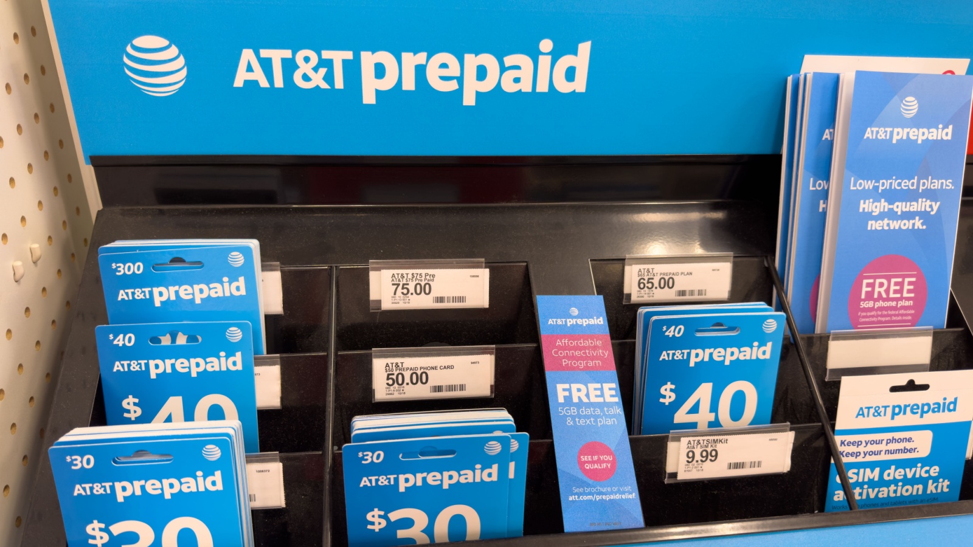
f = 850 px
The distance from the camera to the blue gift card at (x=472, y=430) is 47.7 cm.
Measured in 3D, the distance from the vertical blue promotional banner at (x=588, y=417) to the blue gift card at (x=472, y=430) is 8.4 cm.
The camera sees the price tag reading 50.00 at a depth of 54.0 cm.
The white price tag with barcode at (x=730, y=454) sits 53.3 cm from the camera.
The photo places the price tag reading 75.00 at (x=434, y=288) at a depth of 56.2 cm.
